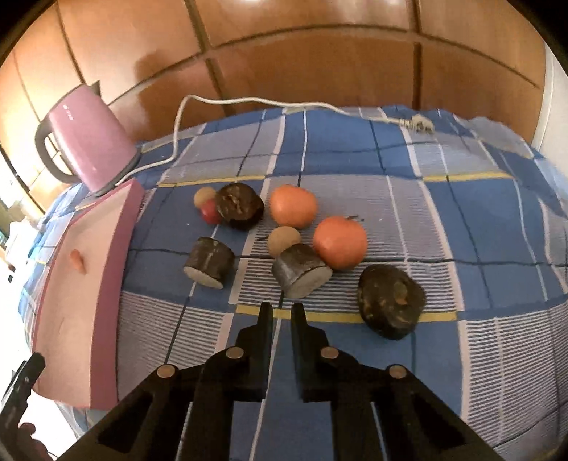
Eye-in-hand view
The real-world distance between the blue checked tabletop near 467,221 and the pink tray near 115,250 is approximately 14.2 inches.
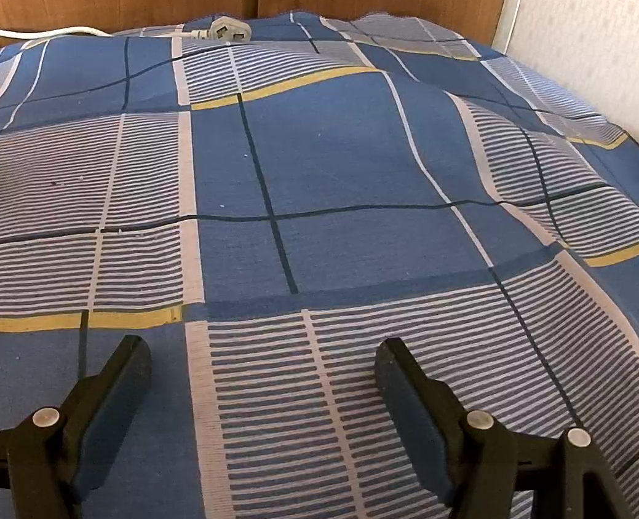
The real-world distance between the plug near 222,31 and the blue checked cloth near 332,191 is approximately 8.2 inches.
